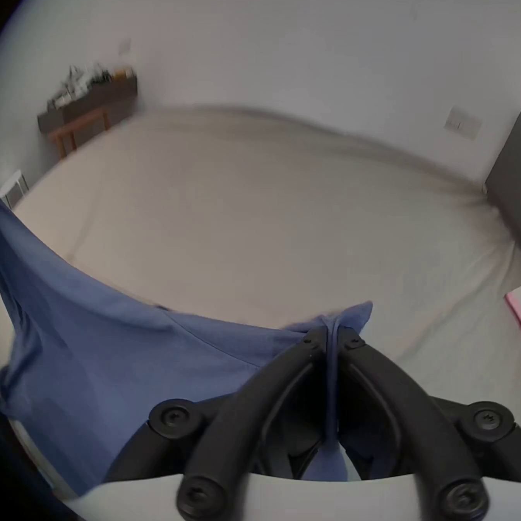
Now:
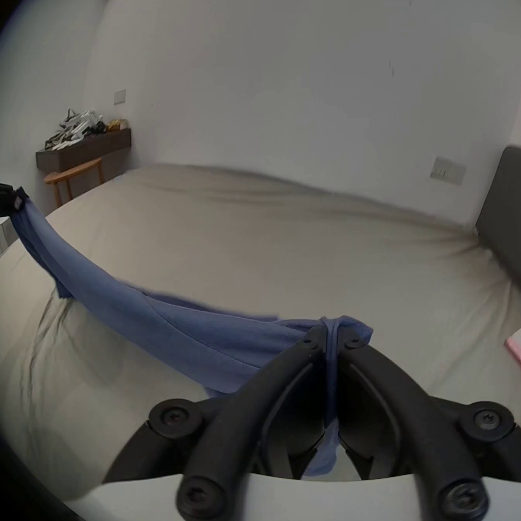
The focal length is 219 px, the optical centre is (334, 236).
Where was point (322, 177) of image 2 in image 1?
[334, 118]
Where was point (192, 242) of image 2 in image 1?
[201, 174]
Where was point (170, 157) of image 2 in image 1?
[178, 100]
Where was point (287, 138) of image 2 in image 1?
[300, 79]
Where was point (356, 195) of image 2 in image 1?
[367, 138]
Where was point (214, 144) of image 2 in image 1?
[224, 85]
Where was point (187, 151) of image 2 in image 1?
[196, 93]
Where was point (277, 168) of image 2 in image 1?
[288, 108]
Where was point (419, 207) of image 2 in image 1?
[431, 157]
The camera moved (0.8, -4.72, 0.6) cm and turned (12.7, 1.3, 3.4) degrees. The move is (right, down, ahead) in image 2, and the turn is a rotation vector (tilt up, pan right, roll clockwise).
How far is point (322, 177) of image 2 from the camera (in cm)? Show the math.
In image 1: (334, 118)
Lens distortion: too large to triangulate
Depth ≈ 104.9 cm
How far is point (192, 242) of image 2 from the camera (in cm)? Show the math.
In image 1: (201, 174)
Lens distortion: too large to triangulate
Depth ≈ 52.8 cm
